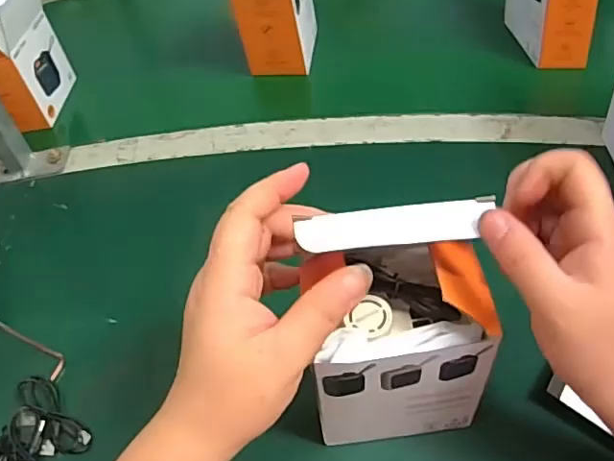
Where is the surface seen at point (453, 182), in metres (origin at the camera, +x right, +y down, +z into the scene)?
(0.139, -0.048, 0.547)

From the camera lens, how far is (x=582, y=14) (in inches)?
21.72

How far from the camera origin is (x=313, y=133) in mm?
557

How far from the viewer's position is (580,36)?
22.53 inches

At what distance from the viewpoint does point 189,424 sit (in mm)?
245

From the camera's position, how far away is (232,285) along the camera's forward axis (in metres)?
0.256

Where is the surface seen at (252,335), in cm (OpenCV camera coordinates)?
(-2.3, 4.5, 24.9)

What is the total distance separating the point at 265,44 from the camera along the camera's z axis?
0.602 meters

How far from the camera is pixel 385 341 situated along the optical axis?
0.295m

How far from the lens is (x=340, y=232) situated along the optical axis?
265mm

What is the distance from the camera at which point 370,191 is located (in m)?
0.552
